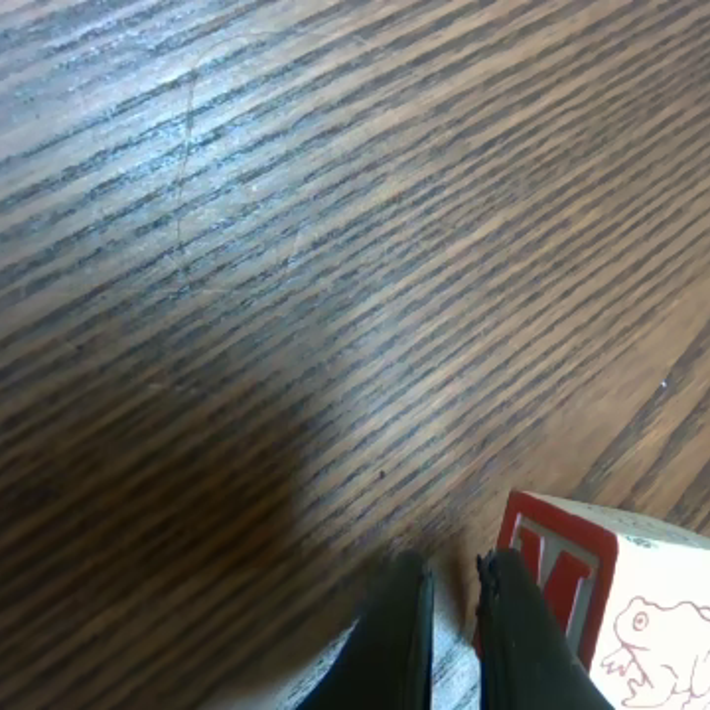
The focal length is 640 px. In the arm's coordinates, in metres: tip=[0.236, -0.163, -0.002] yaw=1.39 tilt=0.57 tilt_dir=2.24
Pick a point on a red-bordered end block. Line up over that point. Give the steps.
Red-bordered end block: pixel (563, 574)
Going straight down, the gripper lands at: (413, 556)
Offset right in the picture ≈ 0.014 m
Offset up in the picture ≈ 0.003 m
Picture right, in the arm's axes = (cos(yaw), sin(yaw)) = (cos(1.39), sin(1.39)) = (0.180, 0.984)
Picture up, in the arm's axes = (-sin(yaw), cos(yaw)) = (-0.984, 0.180)
Move = offset right × picture right + offset up × picture up = 0.014 × (0.180, 0.984) + 0.003 × (-0.984, 0.180) = (0.000, 0.014) m
New position = tip + move = (0.236, -0.163) + (0.000, 0.014) = (0.236, -0.149) m
Length of the move = √(0.000² + 0.014²) = 0.014 m
Lined up before the move (within 0.02 m)? 0.014 < 0.02, so yes
